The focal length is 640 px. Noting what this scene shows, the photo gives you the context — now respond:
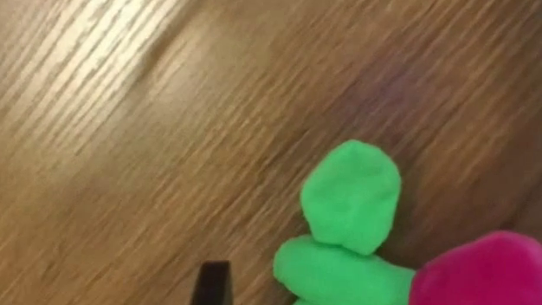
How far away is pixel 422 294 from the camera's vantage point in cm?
18.7

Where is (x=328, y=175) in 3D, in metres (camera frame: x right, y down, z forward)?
(0.018, 0.007, 0.198)

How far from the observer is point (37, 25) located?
212 mm

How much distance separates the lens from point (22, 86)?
0.709ft

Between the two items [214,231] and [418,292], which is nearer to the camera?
[418,292]

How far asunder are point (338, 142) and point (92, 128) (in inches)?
3.21

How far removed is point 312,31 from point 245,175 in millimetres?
51

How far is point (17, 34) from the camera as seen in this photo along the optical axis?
213mm

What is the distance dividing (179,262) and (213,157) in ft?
0.128

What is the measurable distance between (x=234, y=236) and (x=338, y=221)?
38 mm

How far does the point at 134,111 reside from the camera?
0.211m

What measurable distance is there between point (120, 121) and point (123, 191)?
0.024 m

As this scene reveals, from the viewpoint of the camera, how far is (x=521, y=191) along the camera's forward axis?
200 millimetres

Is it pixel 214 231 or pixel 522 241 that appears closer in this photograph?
pixel 522 241

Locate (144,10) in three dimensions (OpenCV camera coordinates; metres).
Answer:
(-0.039, -0.044, 0.206)

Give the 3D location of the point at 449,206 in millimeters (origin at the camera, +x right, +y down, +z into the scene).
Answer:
(58, 18, 204)

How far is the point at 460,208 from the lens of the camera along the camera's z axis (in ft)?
0.668

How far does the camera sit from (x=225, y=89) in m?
0.208

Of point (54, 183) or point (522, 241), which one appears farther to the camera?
point (54, 183)

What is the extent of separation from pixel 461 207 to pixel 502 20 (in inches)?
2.32

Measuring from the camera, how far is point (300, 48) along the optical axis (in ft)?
0.667
